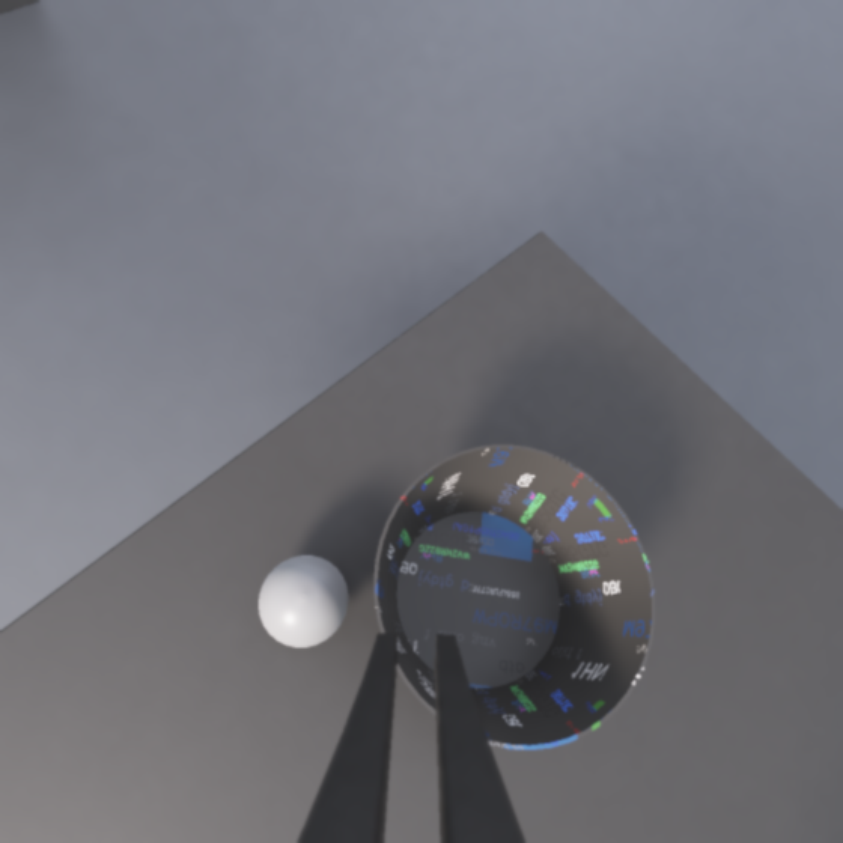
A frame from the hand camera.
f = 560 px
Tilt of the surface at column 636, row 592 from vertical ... 14°
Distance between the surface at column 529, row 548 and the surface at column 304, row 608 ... 18 centimeters
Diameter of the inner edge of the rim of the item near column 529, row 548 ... 17 centimeters
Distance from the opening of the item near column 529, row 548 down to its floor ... 9 centimeters
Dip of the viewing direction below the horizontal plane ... 66°
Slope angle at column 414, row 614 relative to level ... 0°
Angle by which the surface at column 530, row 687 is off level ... 74°
